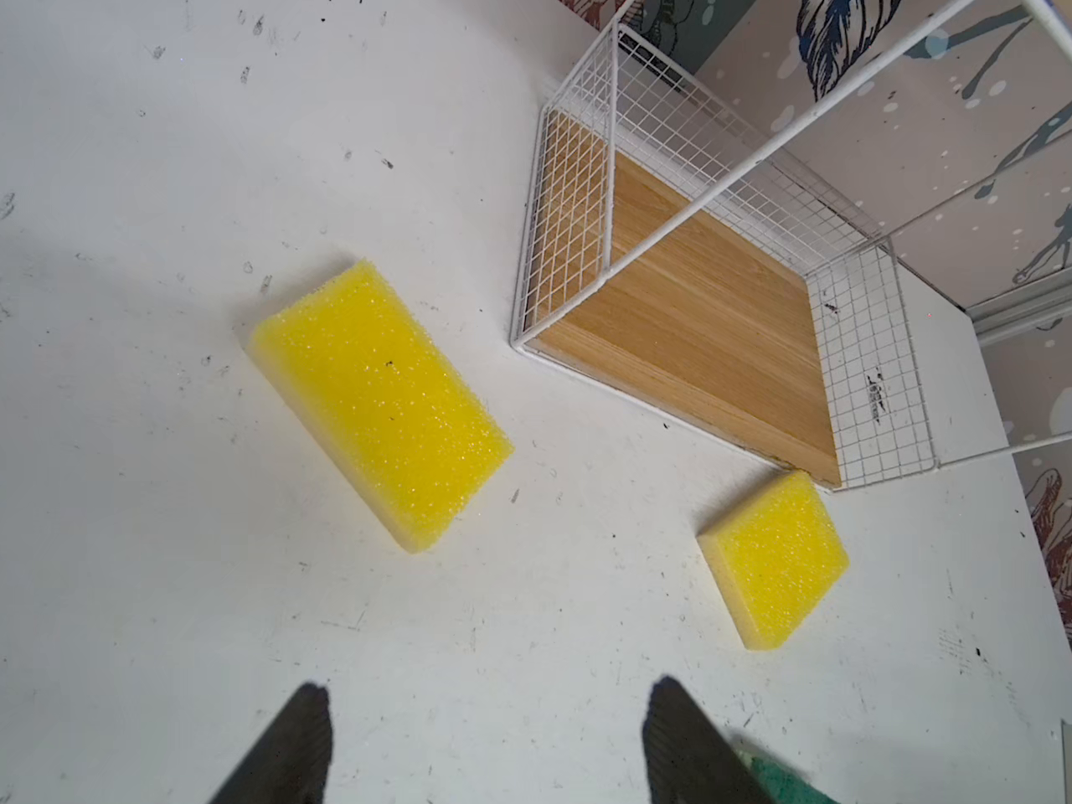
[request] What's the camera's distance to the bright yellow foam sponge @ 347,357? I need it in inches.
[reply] Looks like 10.0 in.
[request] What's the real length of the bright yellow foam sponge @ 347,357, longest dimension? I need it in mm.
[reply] I'd say 114 mm.
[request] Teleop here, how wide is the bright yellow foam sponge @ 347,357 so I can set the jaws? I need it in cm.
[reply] About 7.0 cm.
